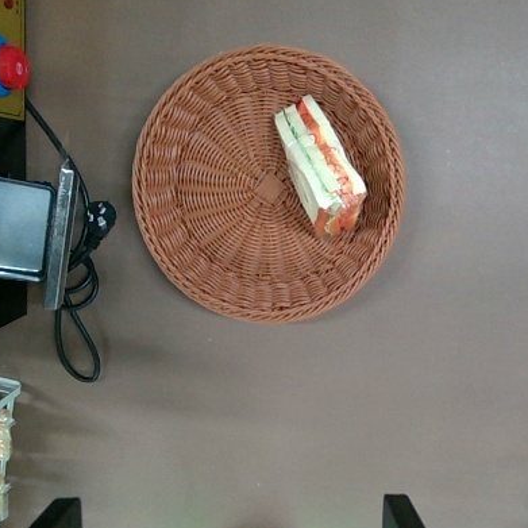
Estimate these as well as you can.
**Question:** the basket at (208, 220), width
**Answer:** Something like 29.4 cm.

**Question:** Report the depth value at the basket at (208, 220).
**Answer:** The camera is 61.0 cm from the basket at (208, 220).

